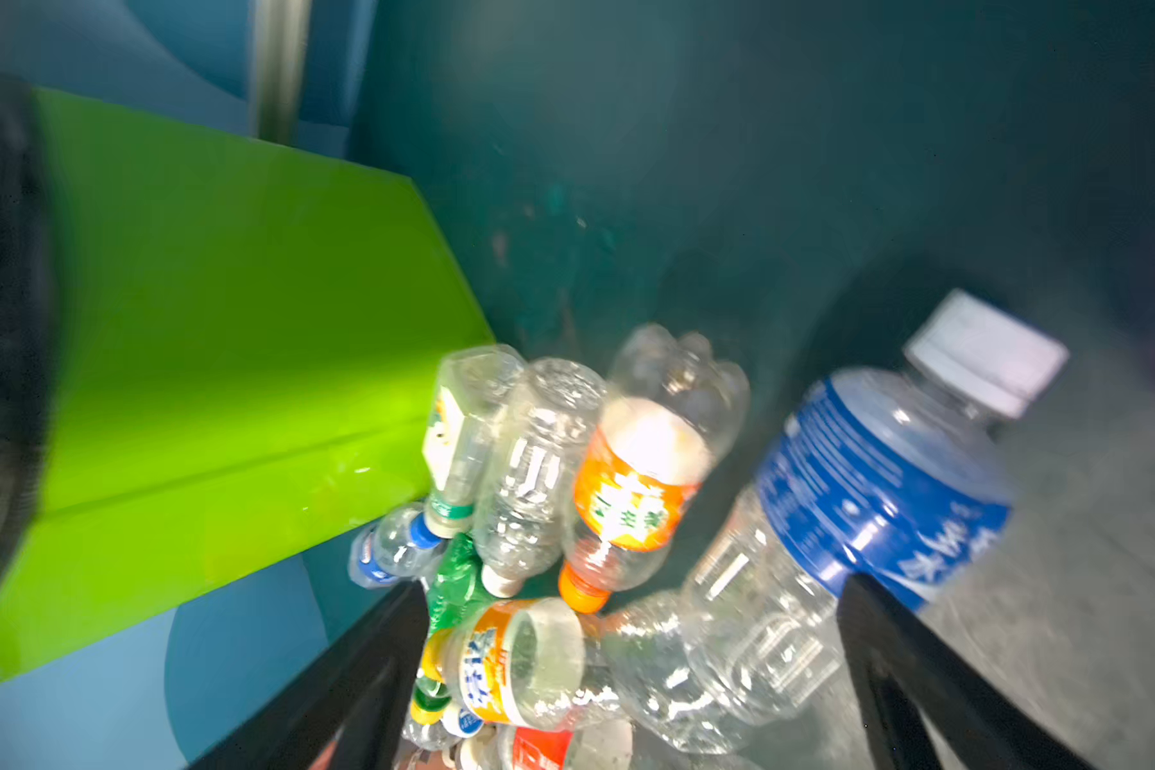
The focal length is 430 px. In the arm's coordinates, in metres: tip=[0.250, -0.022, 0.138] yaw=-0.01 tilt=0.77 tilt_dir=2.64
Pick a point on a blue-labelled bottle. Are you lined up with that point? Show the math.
Blue-labelled bottle: pixel (879, 493)
Going straight down, the gripper lands at: (757, 478)
Gap right in the picture ≈ 0.040 m
Gap up in the picture ≈ 0.010 m (measured parallel to the ground, though from here the point appears below the landing spot)
Picture right, in the arm's axes = (cos(yaw), sin(yaw)) = (cos(-0.01), sin(-0.01)) = (1.000, -0.010)
Picture up, in the arm's axes = (-sin(yaw), cos(yaw)) = (0.010, 1.000)
Move = gap right · picture right + gap up · picture up = 0.040 · (1.000, -0.010) + 0.010 · (0.010, 1.000) = (0.040, 0.010) m
Goal = tip + move = (0.250, -0.022) + (0.040, 0.010) = (0.290, -0.012) m
Length of the move = √(0.040² + 0.010²) = 0.041 m
Lined up (within 0.02 m)? 0.041 ≥ 0.02, so no
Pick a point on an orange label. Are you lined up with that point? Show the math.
Orange label: pixel (631, 509)
Going straight down, the gripper lands at: (757, 478)
Gap right in the picture ≈ -0.055 m
Gap up in the picture ≈ -0.027 m
Picture right, in the arm's axes = (cos(yaw), sin(yaw)) = (cos(-0.01), sin(-0.01)) = (1.000, -0.010)
Picture up, in the arm's axes = (-sin(yaw), cos(yaw)) = (0.010, 1.000)
Move = gap right · picture right + gap up · picture up = -0.055 · (1.000, -0.010) + (-0.027) · (0.010, 1.000) = (-0.055, -0.026) m
Goal = tip + move = (0.250, -0.022) + (-0.055, -0.026) = (0.195, -0.048) m
Length of the move = √((-0.055)² + (-0.026)²) = 0.061 m
Lined up (within 0.02 m)? 0.061 ≥ 0.02, so no
